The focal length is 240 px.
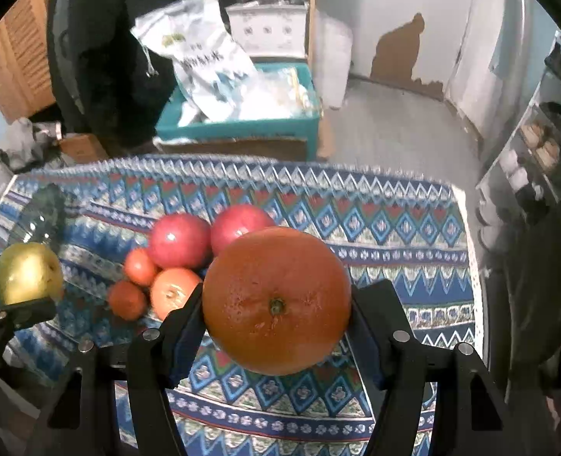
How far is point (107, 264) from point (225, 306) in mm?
283

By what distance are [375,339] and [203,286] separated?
0.072 meters

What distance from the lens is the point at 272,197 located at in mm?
310

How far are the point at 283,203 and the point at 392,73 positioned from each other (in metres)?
1.489

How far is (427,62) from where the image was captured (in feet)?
3.381

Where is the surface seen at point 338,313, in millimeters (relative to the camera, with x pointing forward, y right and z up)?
(85, 22, -32)

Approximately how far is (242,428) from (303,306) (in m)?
0.195

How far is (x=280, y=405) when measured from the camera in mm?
190

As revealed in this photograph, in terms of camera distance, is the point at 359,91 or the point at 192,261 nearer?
the point at 192,261

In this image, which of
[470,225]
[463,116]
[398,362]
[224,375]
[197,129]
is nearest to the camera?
[398,362]

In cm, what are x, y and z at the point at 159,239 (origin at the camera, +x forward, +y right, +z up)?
(22.5, -12.5, -1.2)

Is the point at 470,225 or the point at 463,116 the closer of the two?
the point at 470,225

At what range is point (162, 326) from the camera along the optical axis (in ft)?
0.255

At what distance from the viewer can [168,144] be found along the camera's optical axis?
0.458 m

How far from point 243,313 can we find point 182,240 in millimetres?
174

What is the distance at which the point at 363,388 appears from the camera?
0.638 feet

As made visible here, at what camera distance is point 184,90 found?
0.459 metres

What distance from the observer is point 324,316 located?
8.1 centimetres

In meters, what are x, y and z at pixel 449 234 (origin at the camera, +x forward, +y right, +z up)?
(0.265, 0.230, -0.009)

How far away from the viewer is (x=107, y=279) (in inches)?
9.97

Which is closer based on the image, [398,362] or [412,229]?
[398,362]

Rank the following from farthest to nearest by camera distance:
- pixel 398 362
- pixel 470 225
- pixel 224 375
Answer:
pixel 470 225 > pixel 224 375 > pixel 398 362

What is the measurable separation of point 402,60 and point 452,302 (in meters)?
1.533
